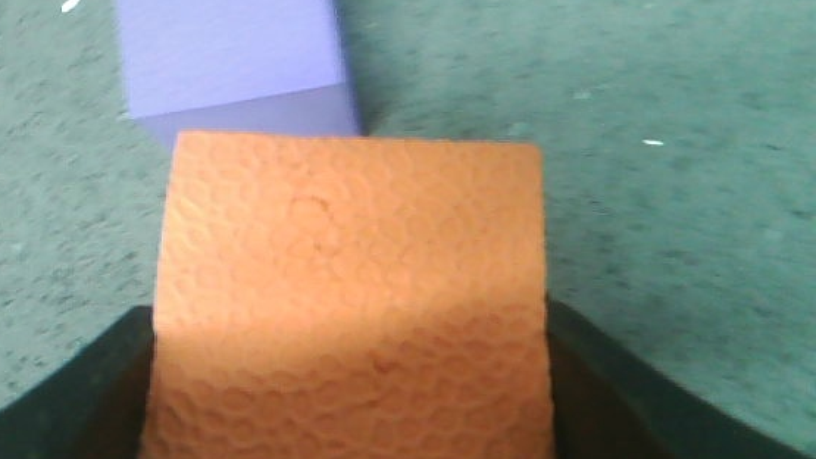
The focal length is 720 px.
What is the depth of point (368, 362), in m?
0.102
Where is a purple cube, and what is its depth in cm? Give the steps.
Position in the image: (225, 12)
Edge pixels: (122, 52), (334, 13)
Size in the image = √((334 - 122)² + (52 - 13)²) = 216 px
True size ≈ 6.1 cm
Distance from the camera = focal length × true size / size in the image = 720 × 6.1 / 216 = 20.3 cm
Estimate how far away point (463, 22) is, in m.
0.261
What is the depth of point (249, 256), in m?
0.108
